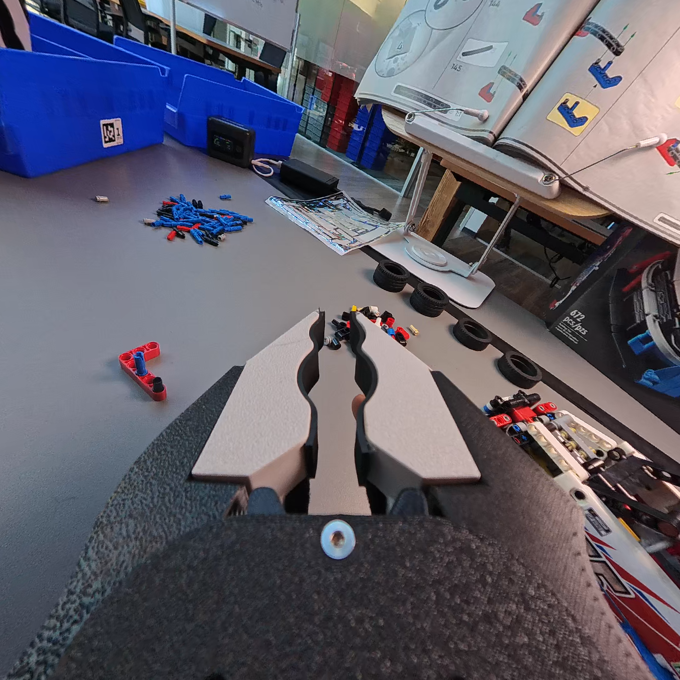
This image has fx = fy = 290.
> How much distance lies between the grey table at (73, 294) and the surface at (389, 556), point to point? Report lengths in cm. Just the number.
26.6
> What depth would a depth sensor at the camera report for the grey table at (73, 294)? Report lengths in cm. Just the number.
20.7
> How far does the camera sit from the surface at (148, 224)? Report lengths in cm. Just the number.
30.1
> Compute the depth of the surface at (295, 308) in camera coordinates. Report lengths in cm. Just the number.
27.8
